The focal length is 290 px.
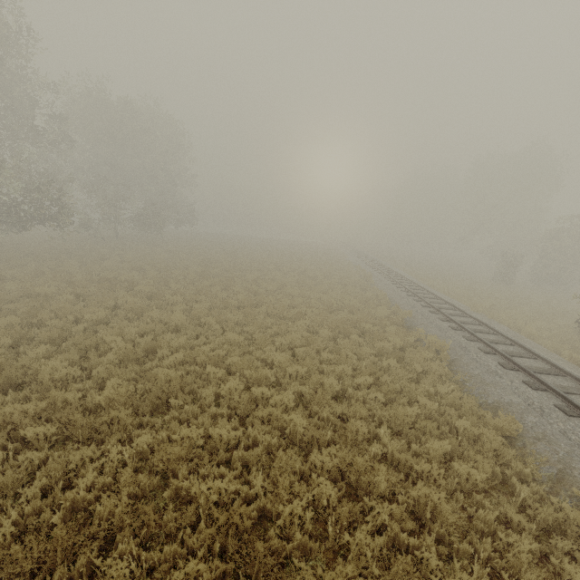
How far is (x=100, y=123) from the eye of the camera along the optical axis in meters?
29.4

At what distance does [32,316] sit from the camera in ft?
35.4

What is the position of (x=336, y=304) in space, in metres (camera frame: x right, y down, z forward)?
(2.92, 0.88, 18.14)

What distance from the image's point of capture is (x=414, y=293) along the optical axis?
64.3ft

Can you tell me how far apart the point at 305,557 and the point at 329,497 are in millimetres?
867

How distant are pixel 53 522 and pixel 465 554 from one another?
6.52m

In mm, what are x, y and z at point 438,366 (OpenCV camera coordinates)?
(5085, 2628, 9953)

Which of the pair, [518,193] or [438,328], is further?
[518,193]

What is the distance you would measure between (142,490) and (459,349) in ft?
38.2

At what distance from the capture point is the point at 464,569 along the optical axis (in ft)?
14.7

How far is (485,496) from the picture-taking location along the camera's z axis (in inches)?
229

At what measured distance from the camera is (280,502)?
497cm

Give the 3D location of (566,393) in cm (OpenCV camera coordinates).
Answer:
(838, 314, 878)

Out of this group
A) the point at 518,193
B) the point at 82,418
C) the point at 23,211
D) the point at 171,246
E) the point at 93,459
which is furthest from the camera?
the point at 518,193

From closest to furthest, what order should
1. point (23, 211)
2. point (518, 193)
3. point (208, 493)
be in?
point (208, 493), point (23, 211), point (518, 193)

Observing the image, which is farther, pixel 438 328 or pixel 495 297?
pixel 495 297

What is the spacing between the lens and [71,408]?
6.62m

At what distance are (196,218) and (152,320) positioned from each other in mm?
33217

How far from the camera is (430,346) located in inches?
471

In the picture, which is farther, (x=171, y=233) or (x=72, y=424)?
(x=171, y=233)

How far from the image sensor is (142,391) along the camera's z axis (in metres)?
7.75
